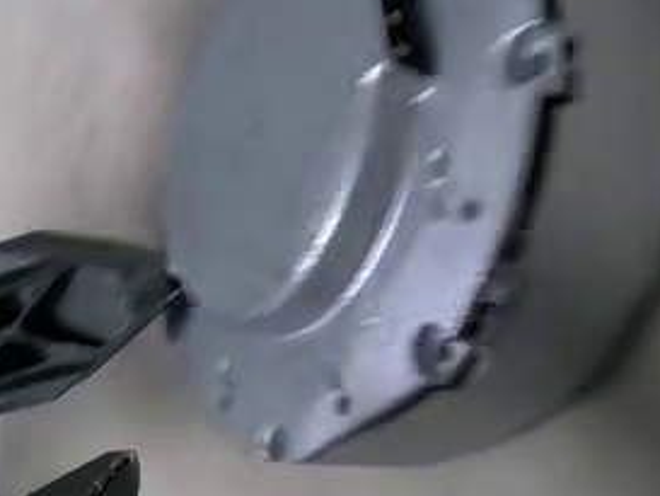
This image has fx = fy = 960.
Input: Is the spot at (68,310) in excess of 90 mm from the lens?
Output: Yes
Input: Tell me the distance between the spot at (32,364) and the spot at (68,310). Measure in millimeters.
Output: 11
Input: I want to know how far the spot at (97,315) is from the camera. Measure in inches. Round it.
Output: 6
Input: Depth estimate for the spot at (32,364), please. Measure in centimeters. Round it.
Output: 16
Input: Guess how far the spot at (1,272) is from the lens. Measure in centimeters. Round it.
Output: 15
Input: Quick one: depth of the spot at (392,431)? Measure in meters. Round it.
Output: 0.11
